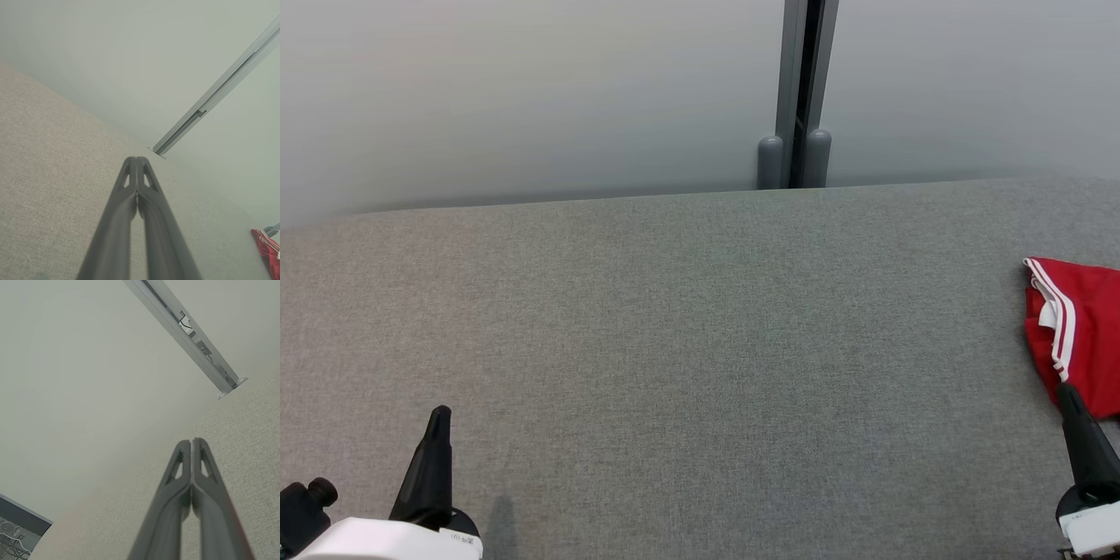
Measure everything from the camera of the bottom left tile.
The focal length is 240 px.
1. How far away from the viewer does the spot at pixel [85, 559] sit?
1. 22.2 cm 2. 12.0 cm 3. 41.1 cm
3.
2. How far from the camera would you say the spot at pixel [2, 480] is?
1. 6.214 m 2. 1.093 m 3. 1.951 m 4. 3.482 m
2.
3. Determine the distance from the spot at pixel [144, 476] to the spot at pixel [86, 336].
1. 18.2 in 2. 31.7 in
1.
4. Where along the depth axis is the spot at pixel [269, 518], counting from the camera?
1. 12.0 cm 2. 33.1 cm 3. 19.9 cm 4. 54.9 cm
3.
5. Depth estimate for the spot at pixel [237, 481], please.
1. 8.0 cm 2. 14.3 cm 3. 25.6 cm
3.
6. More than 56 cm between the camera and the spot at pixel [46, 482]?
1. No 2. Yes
2.
